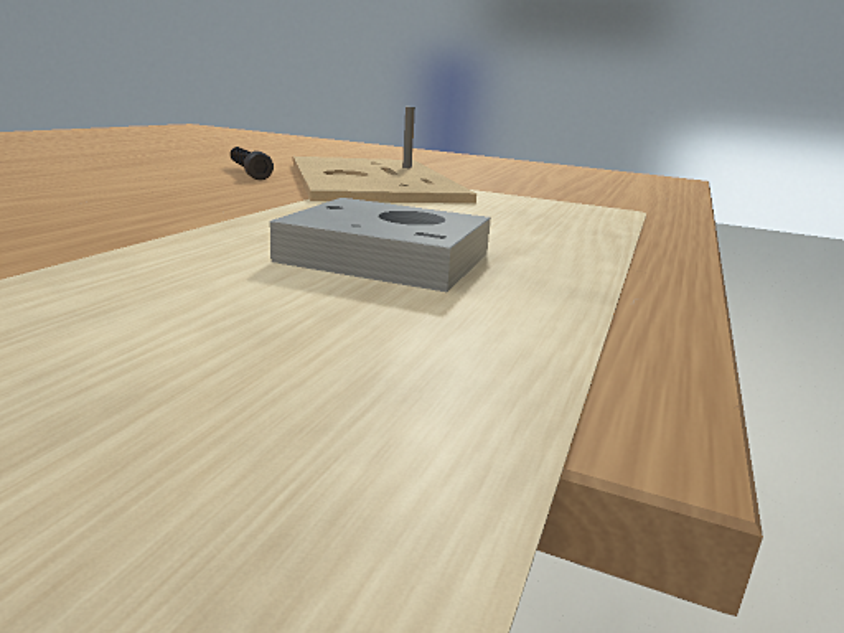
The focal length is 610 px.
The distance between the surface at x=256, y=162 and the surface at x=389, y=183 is 13 centimetres.
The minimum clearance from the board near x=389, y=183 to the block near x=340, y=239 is 10 centimetres.
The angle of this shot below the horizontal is 21 deg.
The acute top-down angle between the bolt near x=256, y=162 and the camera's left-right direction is 60 deg.
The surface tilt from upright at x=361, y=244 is 1 deg.
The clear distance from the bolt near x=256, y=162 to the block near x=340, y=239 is 21 centimetres.
